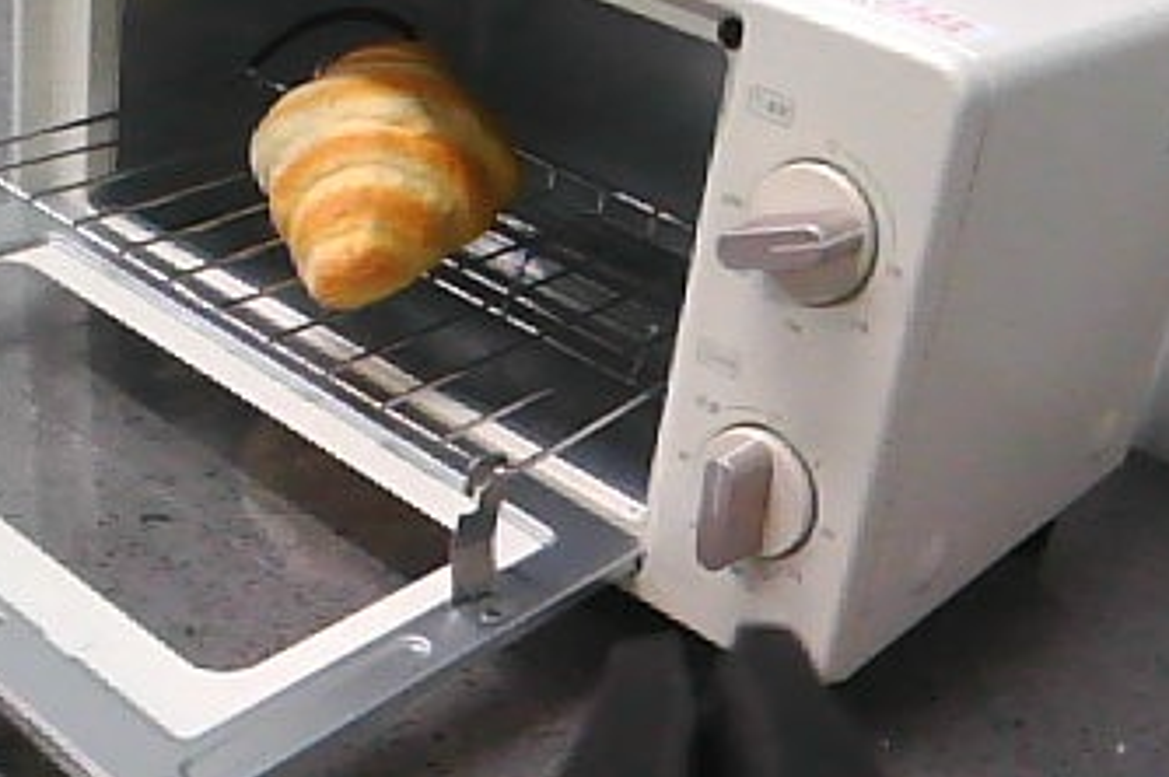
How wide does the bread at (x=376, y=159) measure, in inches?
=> Best guess: 2.9 inches.
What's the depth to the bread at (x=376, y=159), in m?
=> The bread at (x=376, y=159) sits about 0.524 metres away.
